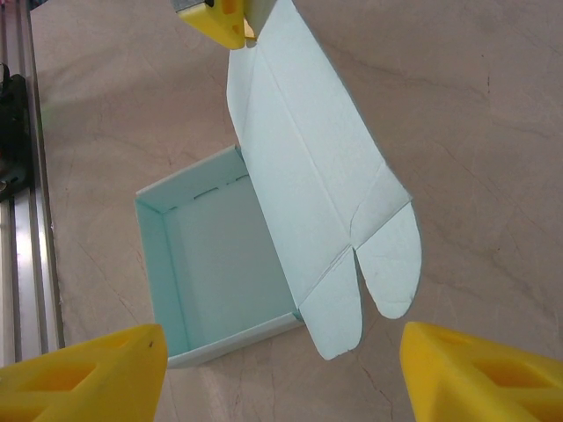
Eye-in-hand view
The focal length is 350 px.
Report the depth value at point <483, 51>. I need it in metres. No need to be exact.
That's 0.31 m.

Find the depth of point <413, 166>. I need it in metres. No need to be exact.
Somewhere near 0.29 m.

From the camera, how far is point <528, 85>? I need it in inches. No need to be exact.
Its depth is about 11 in.

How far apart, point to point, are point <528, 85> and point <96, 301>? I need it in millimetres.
Best guess: 430 mm.

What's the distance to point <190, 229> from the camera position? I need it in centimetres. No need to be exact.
Its depth is about 32 cm.

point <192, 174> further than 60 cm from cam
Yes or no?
No

